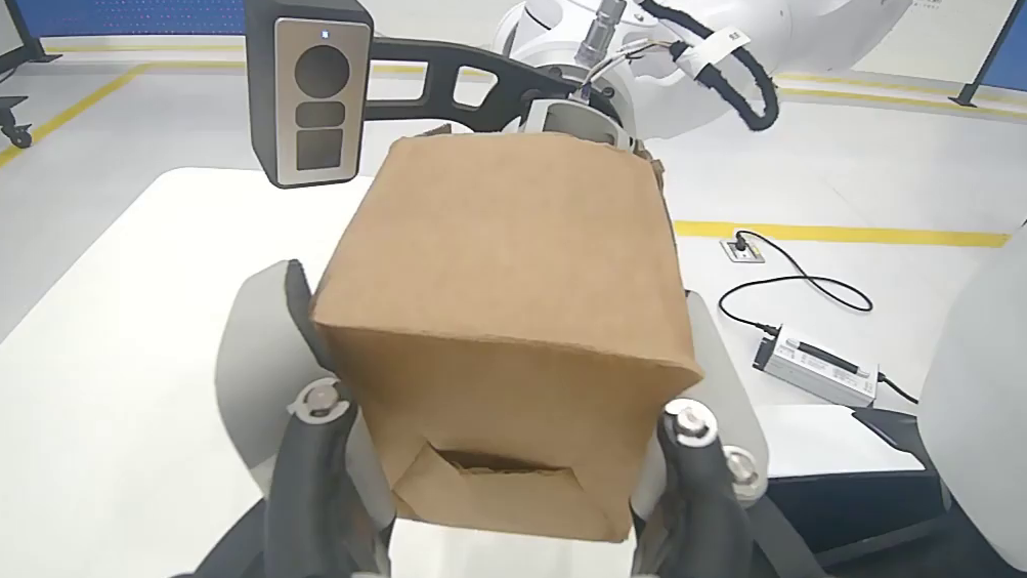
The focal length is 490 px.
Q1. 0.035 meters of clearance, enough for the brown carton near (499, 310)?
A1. no

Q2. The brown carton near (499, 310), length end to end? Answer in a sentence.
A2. The longest side of the brown carton near (499, 310) is approximately 0.11 meters.

